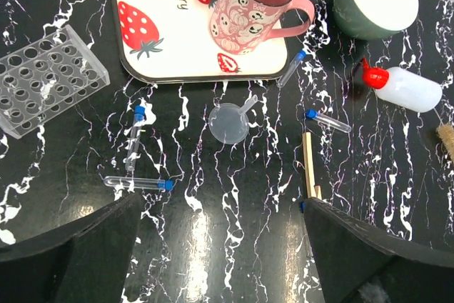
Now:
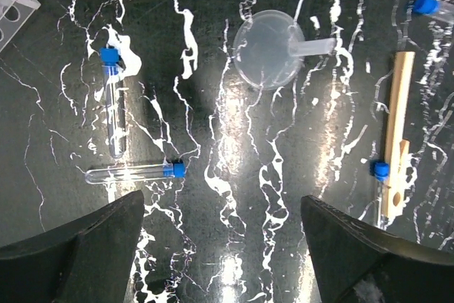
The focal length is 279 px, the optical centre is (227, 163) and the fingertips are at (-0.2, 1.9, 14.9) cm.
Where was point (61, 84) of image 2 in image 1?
[106, 122]
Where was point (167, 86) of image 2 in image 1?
[168, 133]
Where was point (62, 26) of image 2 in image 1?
[117, 94]
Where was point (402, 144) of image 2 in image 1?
[316, 188]
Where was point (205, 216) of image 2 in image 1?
[182, 227]
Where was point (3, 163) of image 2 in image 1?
[52, 164]
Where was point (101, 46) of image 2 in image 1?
[135, 106]
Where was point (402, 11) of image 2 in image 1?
[301, 114]
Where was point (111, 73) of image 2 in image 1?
[137, 121]
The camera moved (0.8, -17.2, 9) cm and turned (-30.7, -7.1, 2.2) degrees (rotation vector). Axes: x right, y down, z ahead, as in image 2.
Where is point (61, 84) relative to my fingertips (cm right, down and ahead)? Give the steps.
In image 1: (106, 122)
Lens distortion: small
Without the rotation = (106, 122) rotated by (30.7, 7.1, -2.2) degrees = (116, -50)
Disparity in y = -50 - 84 = -134 px
Pixels from centre = -50 - 163 = -213 px
Depth = (focal length × move down - pixels from centre × move ahead) / disparity = (279 × (-17.2) - (-213) × 9) / (-134) = (-4798.8 - (-1917)) / (-134) = -2881.8 / (-134) = 21.5 cm
Right of the camera = (x - centre x) × depth / focal length = (61 - 227) × 21.5 / 279 = -12.8 cm
Down from the camera = (y - centre y) × depth / focal length = (84 - 163) × 21.5 / 279 = -6.1 cm
Offset = (right, down, depth) - fingertips = (-12.8, -6.1, 21.5) - (-0.2, 1.9, 14.9) = (-12.6, -8.0, 6.6) cm
Is that point where the fingertips would close? no
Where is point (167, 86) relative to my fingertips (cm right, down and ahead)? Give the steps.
In image 1: (168, 133)
Lens distortion: small
Without the rotation = (168, 133) rotated by (30.7, 7.1, -2.2) degrees = (190, -41)
Disparity in y = -41 - 86 = -127 px
Pixels from centre = -41 - 163 = -204 px
Depth = (focal length × move down - pixels from centre × move ahead) / disparity = (279 × (-17.2) - (-204) × 9) / (-127) = (-4798.8 - (-1836)) / (-127) = -2962.8 / (-127) = 23.3 cm
Right of the camera = (x - centre x) × depth / focal length = (167 - 227) × 23.3 / 279 = -5.0 cm
Down from the camera = (y - centre y) × depth / focal length = (86 - 163) × 23.3 / 279 = -6.4 cm
Offset = (right, down, depth) - fingertips = (-5.0, -6.4, 23.3) - (-0.2, 1.9, 14.9) = (-4.8, -8.3, 8.4) cm
Is that point where the fingertips would close? no
